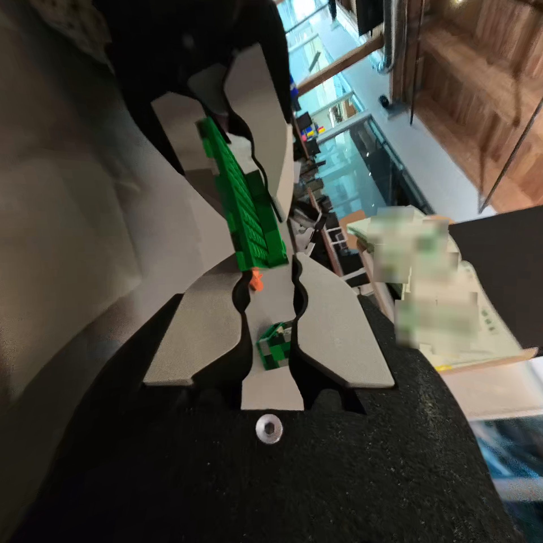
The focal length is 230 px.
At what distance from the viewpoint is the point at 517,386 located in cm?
282.1

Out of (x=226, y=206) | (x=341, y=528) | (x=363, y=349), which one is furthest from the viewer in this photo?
(x=226, y=206)

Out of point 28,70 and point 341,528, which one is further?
point 28,70

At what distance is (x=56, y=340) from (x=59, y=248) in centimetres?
4.2

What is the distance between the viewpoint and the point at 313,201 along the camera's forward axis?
7.406 feet

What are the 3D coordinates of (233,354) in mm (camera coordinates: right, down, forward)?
(-12, 25, 69)

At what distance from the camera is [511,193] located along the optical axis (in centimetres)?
337.9

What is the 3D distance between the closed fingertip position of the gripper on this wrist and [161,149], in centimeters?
9.0

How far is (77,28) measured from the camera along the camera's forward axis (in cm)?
13.9

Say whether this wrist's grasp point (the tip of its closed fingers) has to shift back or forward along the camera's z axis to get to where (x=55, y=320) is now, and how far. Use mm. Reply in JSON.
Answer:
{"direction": "back", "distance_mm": 48}

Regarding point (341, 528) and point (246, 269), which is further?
point (246, 269)

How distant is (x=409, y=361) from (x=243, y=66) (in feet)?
0.508

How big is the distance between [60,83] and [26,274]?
0.122 metres

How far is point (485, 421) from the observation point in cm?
308.2

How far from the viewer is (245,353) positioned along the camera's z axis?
2.81 inches

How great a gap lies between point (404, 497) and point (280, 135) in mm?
147

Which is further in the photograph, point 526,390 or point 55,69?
point 526,390

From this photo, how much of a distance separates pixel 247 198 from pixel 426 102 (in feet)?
20.578

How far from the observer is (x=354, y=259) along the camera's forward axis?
9.608ft

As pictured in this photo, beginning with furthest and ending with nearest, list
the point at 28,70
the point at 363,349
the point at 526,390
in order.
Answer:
the point at 526,390, the point at 28,70, the point at 363,349

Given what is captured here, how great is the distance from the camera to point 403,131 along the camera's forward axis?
459.6cm

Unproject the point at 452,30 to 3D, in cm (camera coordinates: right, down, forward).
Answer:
(269.3, -359.9, 339.7)

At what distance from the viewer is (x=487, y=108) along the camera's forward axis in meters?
3.347

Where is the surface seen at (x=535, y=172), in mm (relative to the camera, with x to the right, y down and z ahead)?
(3520, -1316, 3041)

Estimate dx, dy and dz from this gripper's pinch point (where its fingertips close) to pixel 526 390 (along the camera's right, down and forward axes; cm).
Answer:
(311.2, 146.1, 263.7)

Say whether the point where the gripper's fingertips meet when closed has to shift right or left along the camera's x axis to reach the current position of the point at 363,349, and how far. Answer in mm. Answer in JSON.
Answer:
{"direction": "right", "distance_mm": 29}
